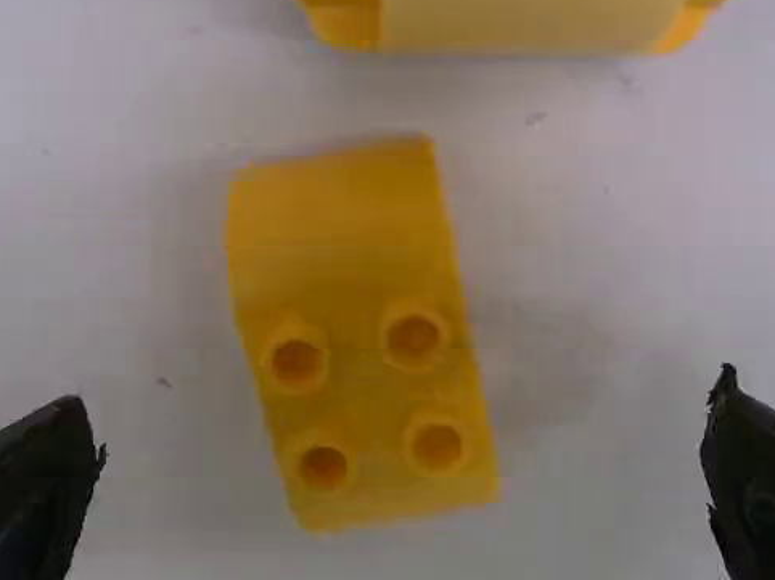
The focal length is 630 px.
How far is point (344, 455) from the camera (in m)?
0.090
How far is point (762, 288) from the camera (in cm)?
10.8
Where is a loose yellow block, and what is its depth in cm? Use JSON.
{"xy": [359, 330], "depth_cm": 8.7}
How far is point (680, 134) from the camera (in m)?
0.102
